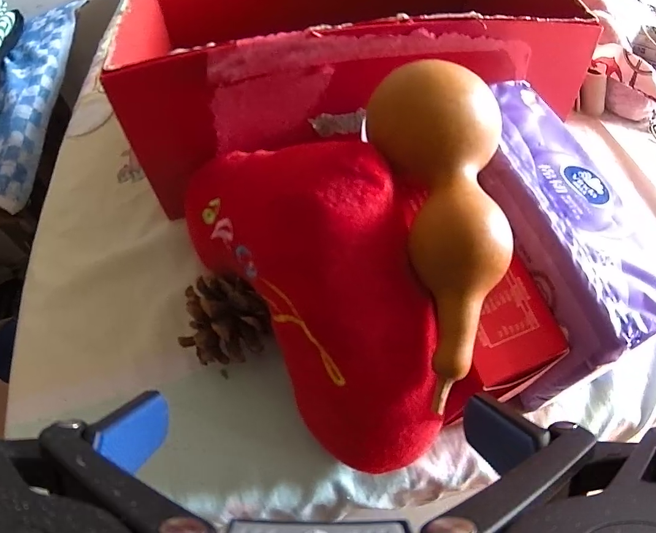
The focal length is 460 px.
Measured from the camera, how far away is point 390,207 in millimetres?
164

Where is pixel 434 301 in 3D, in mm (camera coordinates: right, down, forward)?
(38, 12, 160)

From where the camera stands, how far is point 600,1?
1.004 ft

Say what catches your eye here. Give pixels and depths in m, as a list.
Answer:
- open red cardboard box [281,81]: 0.220 m
- flat red box [520,325]: 0.167 m
- red plush heart cushion [338,295]: 0.162 m

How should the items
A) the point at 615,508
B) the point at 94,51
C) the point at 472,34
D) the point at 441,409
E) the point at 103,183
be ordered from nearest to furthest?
the point at 615,508 → the point at 441,409 → the point at 472,34 → the point at 103,183 → the point at 94,51

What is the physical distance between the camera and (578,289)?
0.158m

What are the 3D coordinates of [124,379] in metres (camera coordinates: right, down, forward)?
(-0.120, 0.066, 0.244)

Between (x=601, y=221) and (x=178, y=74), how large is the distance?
0.683ft

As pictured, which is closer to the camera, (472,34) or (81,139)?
(472,34)

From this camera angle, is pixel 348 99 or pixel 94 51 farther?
pixel 94 51

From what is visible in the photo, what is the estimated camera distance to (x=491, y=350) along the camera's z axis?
0.163 m

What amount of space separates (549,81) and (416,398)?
0.213 metres

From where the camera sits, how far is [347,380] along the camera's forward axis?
0.166 m

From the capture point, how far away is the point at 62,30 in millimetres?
494

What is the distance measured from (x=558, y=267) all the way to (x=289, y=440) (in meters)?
0.154

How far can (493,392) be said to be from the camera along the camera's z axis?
0.164 m

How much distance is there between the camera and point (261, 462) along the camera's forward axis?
21.8 centimetres

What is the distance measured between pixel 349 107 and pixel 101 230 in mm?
194
